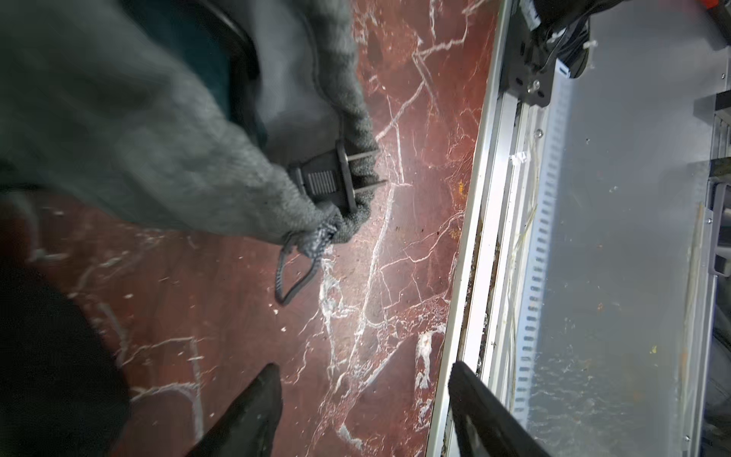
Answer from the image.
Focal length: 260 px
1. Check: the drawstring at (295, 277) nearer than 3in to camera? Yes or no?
no
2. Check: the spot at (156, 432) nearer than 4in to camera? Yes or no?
no
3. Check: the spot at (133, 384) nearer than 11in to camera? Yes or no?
yes
